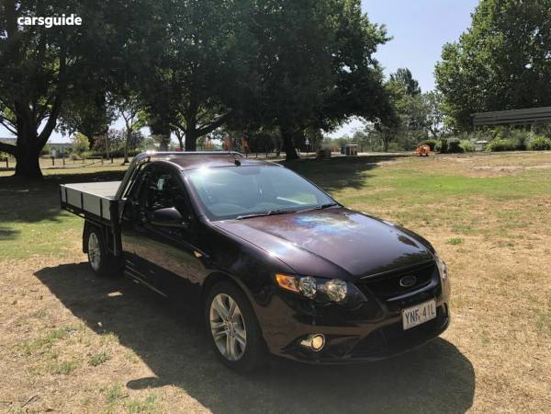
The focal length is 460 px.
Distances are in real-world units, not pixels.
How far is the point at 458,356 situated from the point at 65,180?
21577mm

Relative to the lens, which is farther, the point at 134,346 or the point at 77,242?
the point at 77,242

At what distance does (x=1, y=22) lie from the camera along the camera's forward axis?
17594 mm

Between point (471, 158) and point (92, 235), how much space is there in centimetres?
2043

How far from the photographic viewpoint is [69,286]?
584 centimetres

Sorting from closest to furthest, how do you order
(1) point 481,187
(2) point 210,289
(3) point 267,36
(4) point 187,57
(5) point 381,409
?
1. (5) point 381,409
2. (2) point 210,289
3. (1) point 481,187
4. (4) point 187,57
5. (3) point 267,36

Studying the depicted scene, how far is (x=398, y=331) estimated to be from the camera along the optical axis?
3.16m

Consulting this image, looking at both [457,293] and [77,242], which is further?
[77,242]

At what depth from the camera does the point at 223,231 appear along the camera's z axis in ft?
12.1

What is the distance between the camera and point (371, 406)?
10.0ft

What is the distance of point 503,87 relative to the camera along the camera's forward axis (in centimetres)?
4266

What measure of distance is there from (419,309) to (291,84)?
2152 cm

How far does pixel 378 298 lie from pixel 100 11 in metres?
17.8

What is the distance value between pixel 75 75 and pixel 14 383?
17.1 meters

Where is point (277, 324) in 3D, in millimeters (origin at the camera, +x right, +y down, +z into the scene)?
(16, 796, 3119)

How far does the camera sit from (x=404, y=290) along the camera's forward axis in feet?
10.8

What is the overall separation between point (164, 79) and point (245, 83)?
149 inches

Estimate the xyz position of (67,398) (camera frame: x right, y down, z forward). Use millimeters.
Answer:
(-1473, 1356, 3248)

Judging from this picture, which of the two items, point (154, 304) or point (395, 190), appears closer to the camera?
point (154, 304)

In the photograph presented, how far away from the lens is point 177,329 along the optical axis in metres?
4.42

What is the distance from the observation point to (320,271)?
3119mm

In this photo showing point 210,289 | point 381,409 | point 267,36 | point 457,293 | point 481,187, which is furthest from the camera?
point 267,36

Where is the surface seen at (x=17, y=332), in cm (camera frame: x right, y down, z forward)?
(-247, 120, 440)
